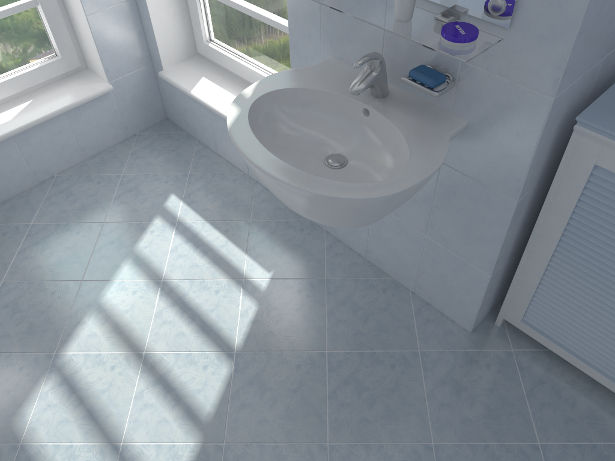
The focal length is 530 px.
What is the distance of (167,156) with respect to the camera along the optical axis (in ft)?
8.94

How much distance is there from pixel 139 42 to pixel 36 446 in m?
1.84

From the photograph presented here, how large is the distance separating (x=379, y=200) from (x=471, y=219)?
502 mm

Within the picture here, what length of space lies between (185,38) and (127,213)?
3.06 ft

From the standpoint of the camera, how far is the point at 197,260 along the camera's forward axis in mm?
2243

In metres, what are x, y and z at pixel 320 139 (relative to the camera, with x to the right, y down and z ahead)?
(0.04, -0.28, 1.62)

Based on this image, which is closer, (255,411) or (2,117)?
(255,411)

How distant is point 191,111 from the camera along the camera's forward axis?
8.79ft

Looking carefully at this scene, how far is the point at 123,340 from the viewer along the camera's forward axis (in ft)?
6.52

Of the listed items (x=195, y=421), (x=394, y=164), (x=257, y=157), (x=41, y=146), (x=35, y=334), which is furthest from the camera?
(x=41, y=146)

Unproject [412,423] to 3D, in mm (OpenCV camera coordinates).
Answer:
(344, 630, 1738)

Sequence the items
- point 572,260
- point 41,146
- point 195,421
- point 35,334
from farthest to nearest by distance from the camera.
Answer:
point 41,146 → point 35,334 → point 195,421 → point 572,260

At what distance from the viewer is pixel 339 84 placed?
159cm

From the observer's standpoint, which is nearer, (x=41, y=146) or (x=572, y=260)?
(x=572, y=260)

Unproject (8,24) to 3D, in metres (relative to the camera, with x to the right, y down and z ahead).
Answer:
(-1.31, -0.90, 2.34)

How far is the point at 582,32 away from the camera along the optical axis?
113 cm

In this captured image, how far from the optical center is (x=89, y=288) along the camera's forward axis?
2158mm

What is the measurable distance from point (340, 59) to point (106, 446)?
4.76 feet

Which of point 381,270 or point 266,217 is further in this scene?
point 266,217

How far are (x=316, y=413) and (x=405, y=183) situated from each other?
0.90 m

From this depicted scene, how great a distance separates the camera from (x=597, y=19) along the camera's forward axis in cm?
116

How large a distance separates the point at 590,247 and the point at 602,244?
36mm

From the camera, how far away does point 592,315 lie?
1.63 metres
